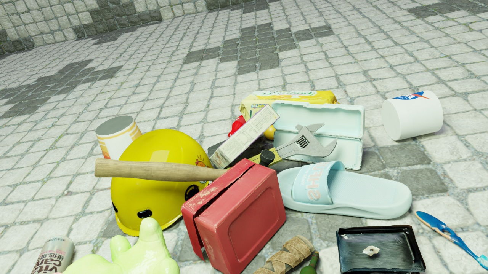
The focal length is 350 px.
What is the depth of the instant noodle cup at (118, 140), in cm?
87.6
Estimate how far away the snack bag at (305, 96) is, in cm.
88.4
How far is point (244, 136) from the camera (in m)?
0.737
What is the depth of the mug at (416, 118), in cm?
77.0
